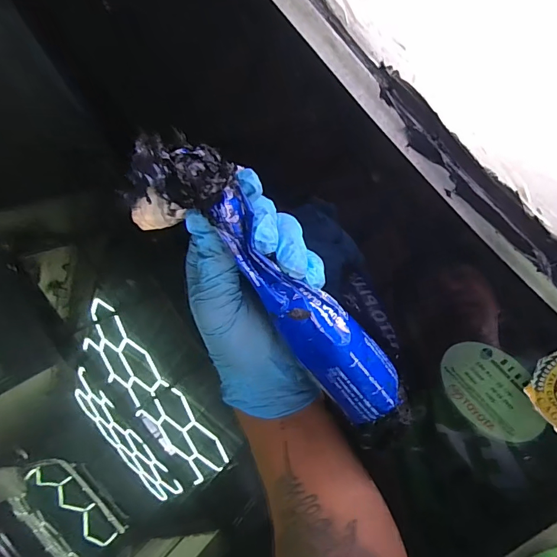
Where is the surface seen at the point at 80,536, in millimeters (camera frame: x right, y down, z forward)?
(-614, 814, 1355)

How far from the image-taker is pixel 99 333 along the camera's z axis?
4.914ft

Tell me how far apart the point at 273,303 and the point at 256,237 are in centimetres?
3.5

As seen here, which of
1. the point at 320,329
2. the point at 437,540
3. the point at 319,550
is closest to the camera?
the point at 320,329

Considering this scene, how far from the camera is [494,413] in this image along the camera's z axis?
0.931 ft

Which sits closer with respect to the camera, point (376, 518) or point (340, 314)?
point (340, 314)

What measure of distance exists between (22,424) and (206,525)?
0.678 metres

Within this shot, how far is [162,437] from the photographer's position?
4.839 feet

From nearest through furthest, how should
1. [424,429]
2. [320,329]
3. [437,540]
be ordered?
[320,329], [437,540], [424,429]

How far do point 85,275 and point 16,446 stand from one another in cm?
60.6

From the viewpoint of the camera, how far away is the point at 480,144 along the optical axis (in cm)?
26.6

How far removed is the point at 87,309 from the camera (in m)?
1.490

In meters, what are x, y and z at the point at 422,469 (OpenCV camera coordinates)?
(0.142, 0.187, 0.385)

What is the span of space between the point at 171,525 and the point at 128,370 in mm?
561

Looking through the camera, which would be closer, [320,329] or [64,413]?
[320,329]

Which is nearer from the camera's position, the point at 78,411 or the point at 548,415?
the point at 548,415

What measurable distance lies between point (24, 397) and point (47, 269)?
38.7 centimetres

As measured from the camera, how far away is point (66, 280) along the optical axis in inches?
56.76

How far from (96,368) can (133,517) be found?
0.561m

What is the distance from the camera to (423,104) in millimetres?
274

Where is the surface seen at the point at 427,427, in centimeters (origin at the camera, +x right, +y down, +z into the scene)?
(15.7, 15.6, 41.3)

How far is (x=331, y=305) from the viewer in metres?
0.224

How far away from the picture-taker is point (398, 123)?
0.282 m
